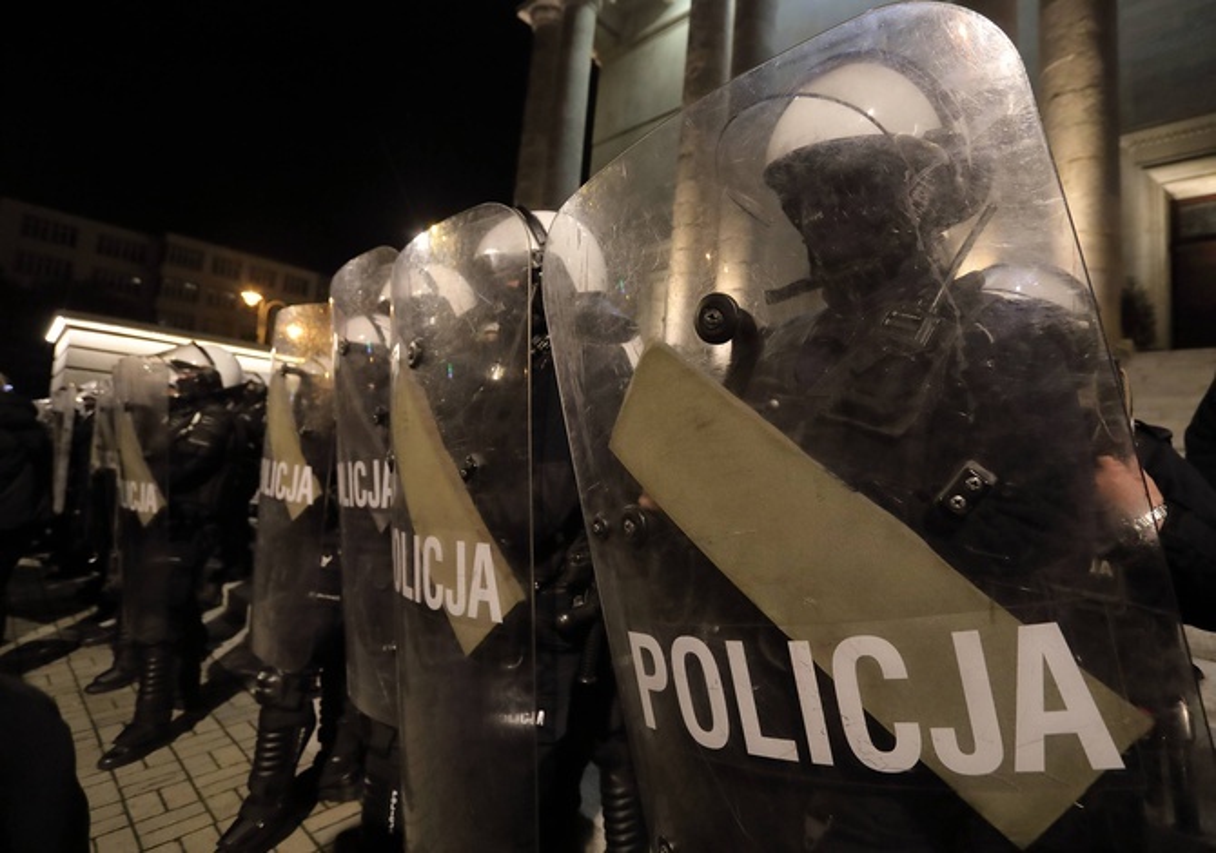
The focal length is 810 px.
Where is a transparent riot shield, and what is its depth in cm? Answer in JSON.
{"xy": [367, 476], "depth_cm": 181.7}
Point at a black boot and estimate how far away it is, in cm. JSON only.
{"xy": [146, 710], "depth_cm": 265.4}
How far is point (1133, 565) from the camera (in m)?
0.853
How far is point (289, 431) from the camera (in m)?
2.138
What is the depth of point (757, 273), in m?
0.981
